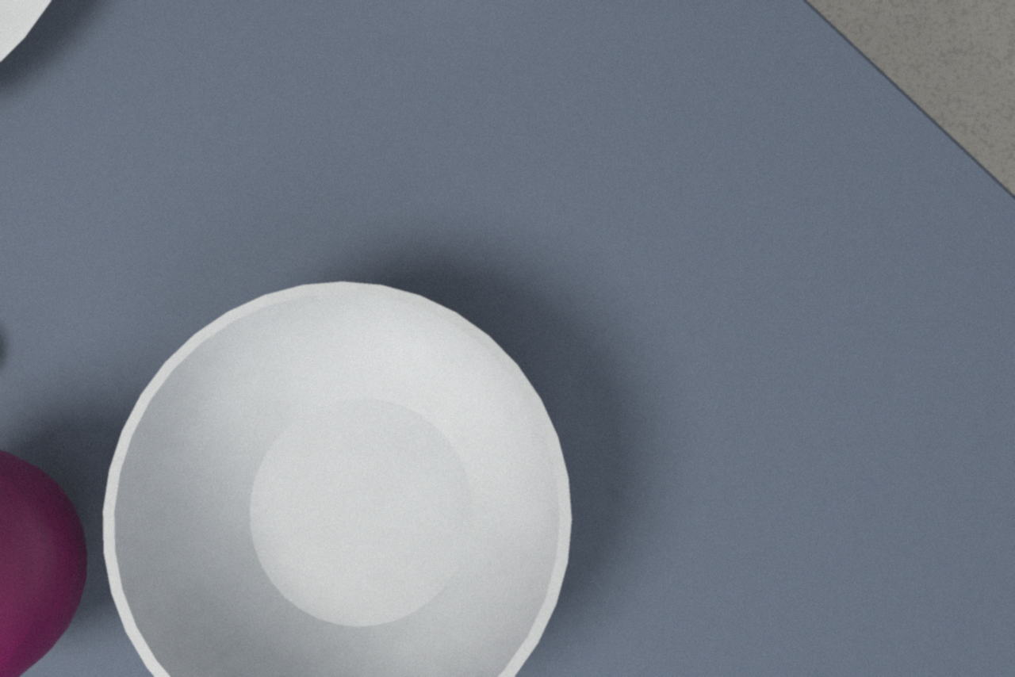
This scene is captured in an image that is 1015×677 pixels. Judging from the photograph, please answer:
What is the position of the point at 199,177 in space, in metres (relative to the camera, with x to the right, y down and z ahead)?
(-0.096, -0.050, 0.315)

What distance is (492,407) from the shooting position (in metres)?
0.28

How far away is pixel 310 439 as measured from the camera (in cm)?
29.8

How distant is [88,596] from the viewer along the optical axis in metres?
0.30

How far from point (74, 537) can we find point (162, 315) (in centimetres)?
7.3

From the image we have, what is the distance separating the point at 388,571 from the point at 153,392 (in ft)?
0.27

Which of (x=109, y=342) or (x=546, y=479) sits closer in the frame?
(x=546, y=479)

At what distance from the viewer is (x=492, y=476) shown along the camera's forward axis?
0.29 metres

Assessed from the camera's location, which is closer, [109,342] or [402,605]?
[402,605]

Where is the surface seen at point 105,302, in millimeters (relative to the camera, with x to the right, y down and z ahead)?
(-124, -11, 311)

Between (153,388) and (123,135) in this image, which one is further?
(123,135)

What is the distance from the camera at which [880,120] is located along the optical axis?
303mm

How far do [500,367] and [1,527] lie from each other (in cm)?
13.1

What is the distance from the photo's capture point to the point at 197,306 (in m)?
0.31

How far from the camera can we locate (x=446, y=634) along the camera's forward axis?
0.921ft

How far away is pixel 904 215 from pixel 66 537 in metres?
0.25

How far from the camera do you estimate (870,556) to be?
0.29 metres
